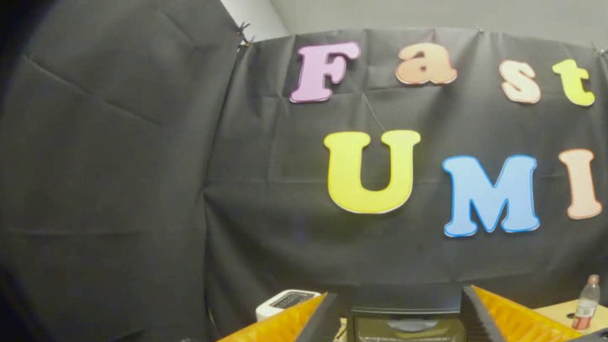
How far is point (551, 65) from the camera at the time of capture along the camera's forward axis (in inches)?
30.84

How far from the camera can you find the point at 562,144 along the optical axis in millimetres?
690

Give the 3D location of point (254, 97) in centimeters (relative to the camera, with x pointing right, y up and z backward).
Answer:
(-25.7, 38.9, -124.9)

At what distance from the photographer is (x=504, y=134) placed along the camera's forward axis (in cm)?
79.9

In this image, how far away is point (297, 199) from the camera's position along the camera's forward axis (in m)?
1.000

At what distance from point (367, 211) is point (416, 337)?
0.511 m

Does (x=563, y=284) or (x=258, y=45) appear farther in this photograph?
(x=258, y=45)

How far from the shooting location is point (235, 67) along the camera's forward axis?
1.341 m

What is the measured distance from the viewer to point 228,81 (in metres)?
1.308

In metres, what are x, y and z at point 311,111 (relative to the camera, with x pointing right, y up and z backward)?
(0.023, 0.284, -1.119)

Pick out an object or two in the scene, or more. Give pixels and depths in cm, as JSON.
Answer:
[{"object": "bottle", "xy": [586, 302], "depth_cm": 30.8}, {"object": "electric oven", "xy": [409, 336], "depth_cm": 47.9}]

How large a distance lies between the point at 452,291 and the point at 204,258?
91.8 centimetres

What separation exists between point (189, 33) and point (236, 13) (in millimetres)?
1285

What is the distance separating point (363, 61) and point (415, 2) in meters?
1.753

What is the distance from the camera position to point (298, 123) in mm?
1116

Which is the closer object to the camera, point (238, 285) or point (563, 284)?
point (563, 284)

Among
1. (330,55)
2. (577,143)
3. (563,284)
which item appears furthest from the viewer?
(330,55)

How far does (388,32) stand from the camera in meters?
1.178
